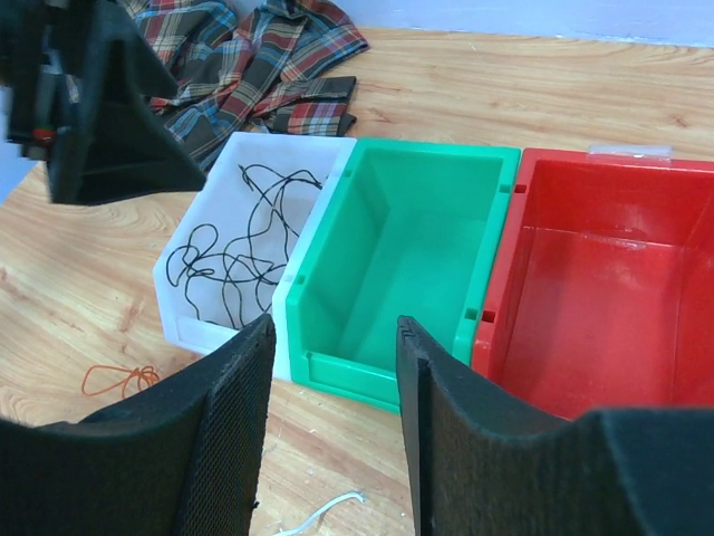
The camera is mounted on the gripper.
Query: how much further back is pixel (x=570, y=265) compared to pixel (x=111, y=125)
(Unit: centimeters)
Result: 11.8
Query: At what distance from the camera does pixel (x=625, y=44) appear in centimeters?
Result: 43.6
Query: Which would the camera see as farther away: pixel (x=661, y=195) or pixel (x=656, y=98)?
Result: pixel (x=656, y=98)
